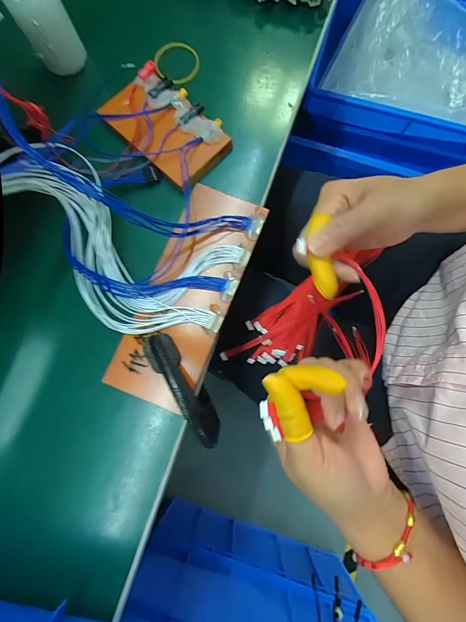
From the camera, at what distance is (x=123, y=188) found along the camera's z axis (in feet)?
0.999

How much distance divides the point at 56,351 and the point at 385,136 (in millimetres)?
734

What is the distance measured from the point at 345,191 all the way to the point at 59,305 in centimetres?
41.7

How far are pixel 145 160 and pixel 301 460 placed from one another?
0.956 ft

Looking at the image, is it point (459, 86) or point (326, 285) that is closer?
point (326, 285)

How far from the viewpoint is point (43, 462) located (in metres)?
0.409

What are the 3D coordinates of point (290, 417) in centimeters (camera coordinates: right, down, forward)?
(4.0, 7.3, 21.9)

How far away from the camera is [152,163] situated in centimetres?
30.5

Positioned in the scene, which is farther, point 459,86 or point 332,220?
point 459,86

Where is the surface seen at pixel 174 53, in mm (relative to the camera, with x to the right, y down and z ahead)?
(-62, -277, 339)

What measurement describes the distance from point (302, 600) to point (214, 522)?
0.962 ft

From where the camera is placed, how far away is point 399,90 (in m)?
0.623

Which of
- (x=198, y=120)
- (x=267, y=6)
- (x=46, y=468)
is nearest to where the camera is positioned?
(x=198, y=120)

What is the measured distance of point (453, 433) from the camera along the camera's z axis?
215mm

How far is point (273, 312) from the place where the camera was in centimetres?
39.0

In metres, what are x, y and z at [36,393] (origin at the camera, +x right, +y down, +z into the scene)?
(-0.269, 0.112, 0.448)

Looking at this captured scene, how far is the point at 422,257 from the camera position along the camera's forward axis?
39.9 cm

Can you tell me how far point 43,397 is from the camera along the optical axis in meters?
0.451

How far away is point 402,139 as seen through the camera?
2.092 feet

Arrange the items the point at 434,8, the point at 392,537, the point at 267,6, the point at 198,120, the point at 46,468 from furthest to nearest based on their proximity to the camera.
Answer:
the point at 434,8 → the point at 46,468 → the point at 267,6 → the point at 198,120 → the point at 392,537

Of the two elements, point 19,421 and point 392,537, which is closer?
point 392,537

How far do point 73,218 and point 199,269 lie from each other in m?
0.112

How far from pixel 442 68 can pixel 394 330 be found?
0.619 m
